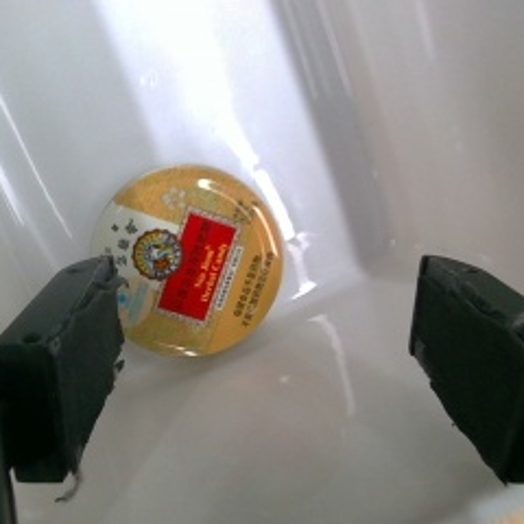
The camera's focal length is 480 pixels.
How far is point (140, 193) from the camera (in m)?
0.168
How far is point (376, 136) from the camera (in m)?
0.200
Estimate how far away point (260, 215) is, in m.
0.175
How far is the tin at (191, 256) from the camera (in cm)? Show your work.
Real size ~ 7.0 cm
Opposite edges: (157, 170), (227, 347)
Size in pixels = sqrt((227 - 157)**2 + (347 - 170)**2) = 190 px
Distance = focal length * real size / size in pixels = 480 * 7.0 / 190 = 17.7 cm
